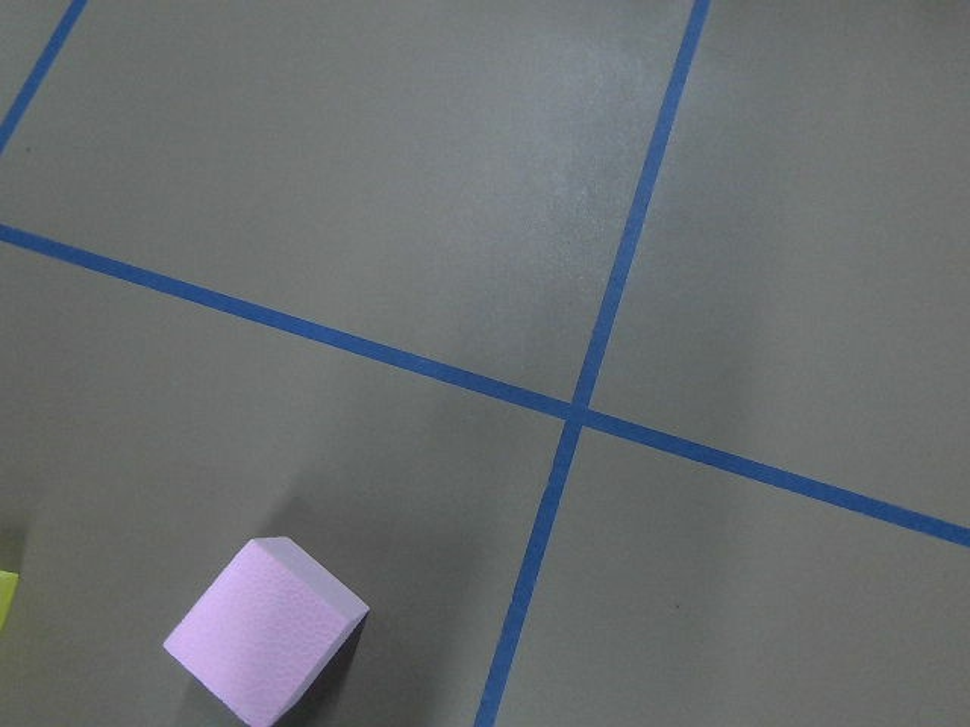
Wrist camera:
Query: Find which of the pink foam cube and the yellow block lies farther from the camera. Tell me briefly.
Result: The yellow block is the more distant one.
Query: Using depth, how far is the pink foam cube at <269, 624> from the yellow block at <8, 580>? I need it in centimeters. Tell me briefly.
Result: Somewhere around 16.9 cm.
